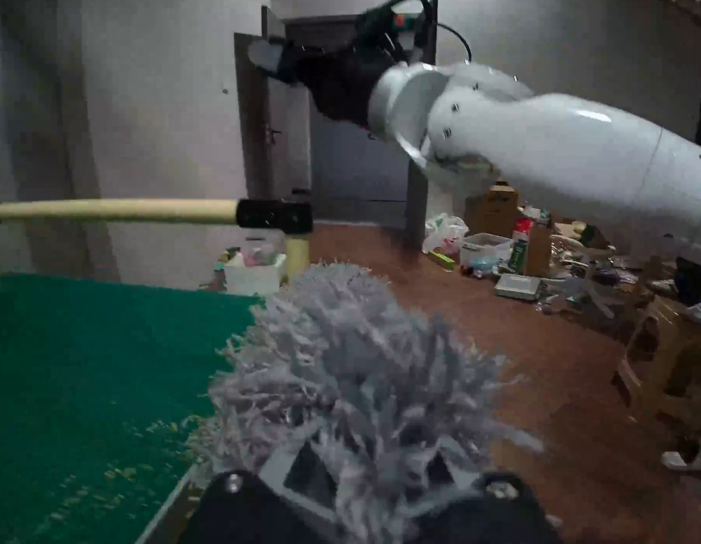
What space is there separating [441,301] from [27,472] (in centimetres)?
225.2

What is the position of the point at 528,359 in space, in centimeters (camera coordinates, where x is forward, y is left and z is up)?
(167.5, -84.0, -40.6)

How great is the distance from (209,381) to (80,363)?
135mm

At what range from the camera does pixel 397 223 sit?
467.7 centimetres

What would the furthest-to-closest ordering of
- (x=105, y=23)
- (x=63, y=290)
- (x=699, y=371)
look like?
(x=105, y=23) → (x=699, y=371) → (x=63, y=290)

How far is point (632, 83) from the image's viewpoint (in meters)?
3.220

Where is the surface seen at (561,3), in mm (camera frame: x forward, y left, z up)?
(3134, -1951, 2575)

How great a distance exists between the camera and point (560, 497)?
972mm

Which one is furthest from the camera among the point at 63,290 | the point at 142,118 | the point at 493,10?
the point at 493,10

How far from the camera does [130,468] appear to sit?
215 millimetres

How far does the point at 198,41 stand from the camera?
2711 mm

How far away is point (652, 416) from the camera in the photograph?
1198 millimetres

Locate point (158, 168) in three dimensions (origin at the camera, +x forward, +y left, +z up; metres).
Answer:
(2.151, 1.106, 0.602)

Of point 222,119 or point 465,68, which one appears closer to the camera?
point 465,68

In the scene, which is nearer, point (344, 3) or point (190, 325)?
point (190, 325)

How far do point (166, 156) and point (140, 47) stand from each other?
2.012 feet

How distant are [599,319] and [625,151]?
226.5 centimetres

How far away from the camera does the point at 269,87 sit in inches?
129.92

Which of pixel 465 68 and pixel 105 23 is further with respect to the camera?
pixel 105 23

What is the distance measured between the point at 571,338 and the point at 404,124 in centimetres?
193.3

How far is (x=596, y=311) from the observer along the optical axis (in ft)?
7.082

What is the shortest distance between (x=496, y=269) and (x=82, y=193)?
259.2 cm

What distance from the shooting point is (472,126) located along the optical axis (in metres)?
0.277
